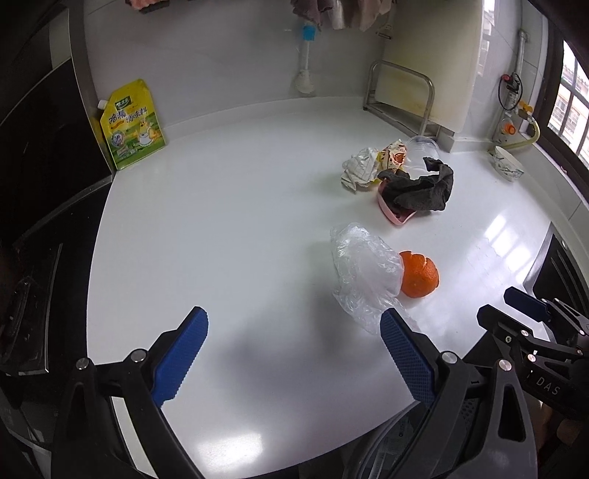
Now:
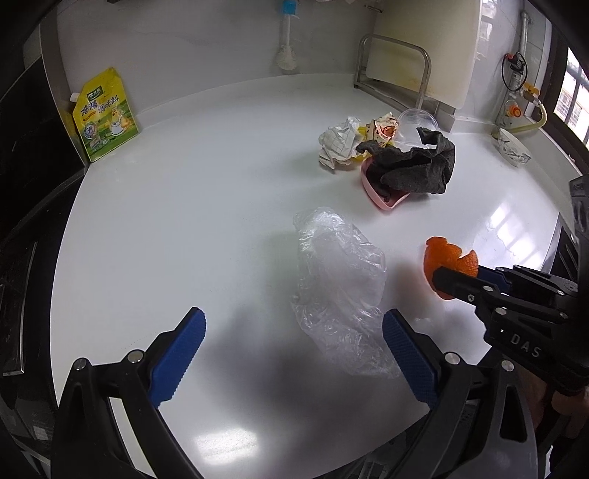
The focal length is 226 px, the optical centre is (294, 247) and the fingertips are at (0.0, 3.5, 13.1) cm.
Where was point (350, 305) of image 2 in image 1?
[379, 294]
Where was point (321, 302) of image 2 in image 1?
[358, 293]
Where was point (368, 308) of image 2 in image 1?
[391, 297]
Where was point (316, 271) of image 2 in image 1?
[353, 270]
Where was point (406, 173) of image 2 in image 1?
[415, 195]
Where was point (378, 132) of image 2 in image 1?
[391, 159]
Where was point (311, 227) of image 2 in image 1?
[346, 238]
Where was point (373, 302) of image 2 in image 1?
[395, 292]
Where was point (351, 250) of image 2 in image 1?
[380, 254]
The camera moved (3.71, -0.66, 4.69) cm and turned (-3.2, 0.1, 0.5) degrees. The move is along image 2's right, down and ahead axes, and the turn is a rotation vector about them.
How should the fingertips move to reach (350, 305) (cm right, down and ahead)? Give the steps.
Match in image 1: (379, 294)
Lens distortion: too large to triangulate
Estimated depth ≈ 13.9 cm
Right of the camera ≈ 3.6 cm
Down from the camera ≈ 3.7 cm
From the fingertips = (right, down, depth) - fingertips = (3.6, 3.7, 13.9) - (0.0, 3.5, 13.1) = (3.6, 0.2, 0.8) cm
Would closing now pinch that exact spot? maybe
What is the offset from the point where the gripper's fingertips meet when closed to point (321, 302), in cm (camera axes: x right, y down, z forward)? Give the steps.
Match in image 1: (358, 293)
Lens distortion: too large to triangulate
Estimated depth ≈ 14.3 cm
Right of the camera ≈ 1.8 cm
Down from the camera ≈ 3.6 cm
From the fingertips = (right, down, depth) - fingertips = (1.8, 3.6, 14.3) - (0.0, 3.5, 13.1) = (1.8, 0.1, 1.2) cm
Would closing now pinch that exact spot? maybe
